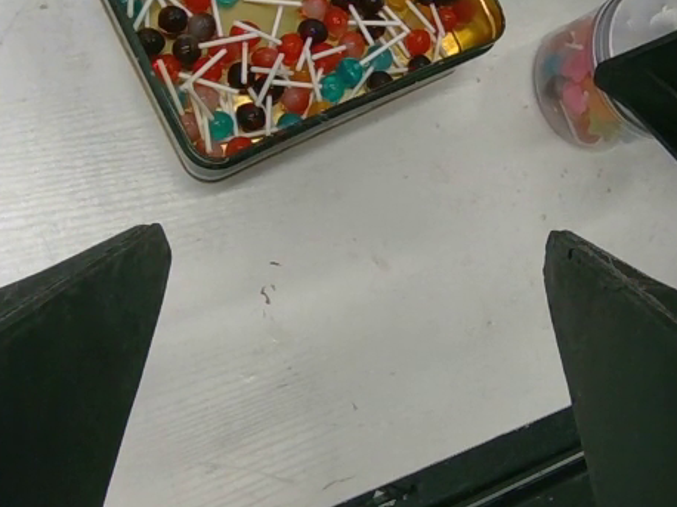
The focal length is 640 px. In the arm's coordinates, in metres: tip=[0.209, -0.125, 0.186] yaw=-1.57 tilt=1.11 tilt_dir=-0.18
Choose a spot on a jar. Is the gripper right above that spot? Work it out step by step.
Jar: at (652, 9)
Going straight down, the gripper lands at: (241, 269)
Gap right in the picture ≈ 0.196 m
Gap up in the picture ≈ 0.138 m
Picture right, in the arm's axes = (cos(yaw), sin(yaw)) = (cos(-1.57), sin(-1.57)) = (0.001, -1.000)
Picture up, in the arm's axes = (-sin(yaw), cos(yaw)) = (1.000, 0.001)
Move = gap right * picture right + gap up * picture up = 0.196 * (0.001, -1.000) + 0.138 * (1.000, 0.001) = (0.138, -0.196) m
New position = tip + move = (0.209, -0.125) + (0.138, -0.196) = (0.347, -0.321) m
Length of the move = sqrt(0.138^2 + (-0.196)^2) = 0.240 m
Lined up (within 0.02 m)? 0.240 >= 0.02, so no
